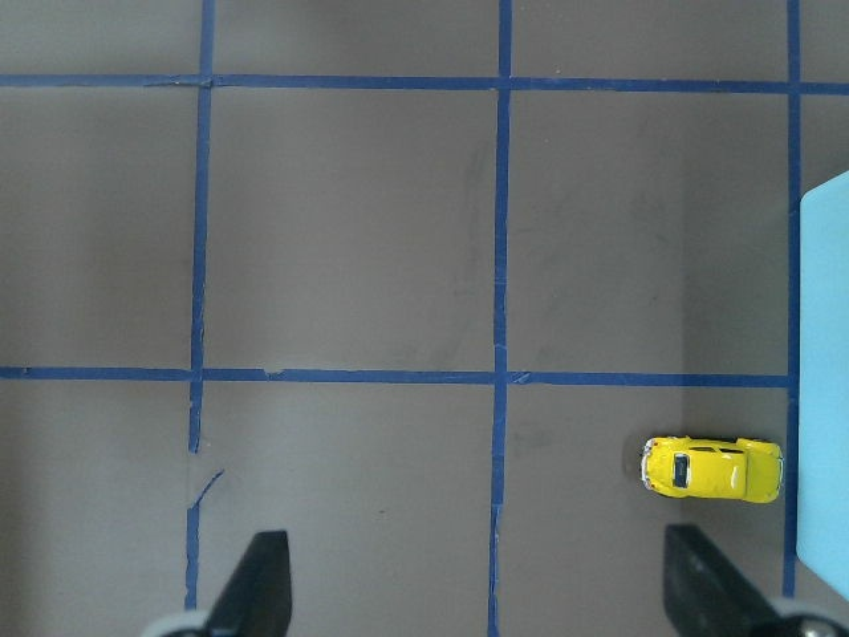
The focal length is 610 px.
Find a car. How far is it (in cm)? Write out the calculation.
Position in the image: (679, 467)
Opposite edges: (641, 467), (781, 471)
Apparent span = sqrt((781 - 641)^2 + (471 - 467)^2) = 140 px
Real span: about 10.6 cm
Depth = focal length * real span / apparent span = 610 * 10.6 / 140 = 46.2 cm
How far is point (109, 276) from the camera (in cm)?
49.8
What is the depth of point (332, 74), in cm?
50.0
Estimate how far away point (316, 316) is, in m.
0.499
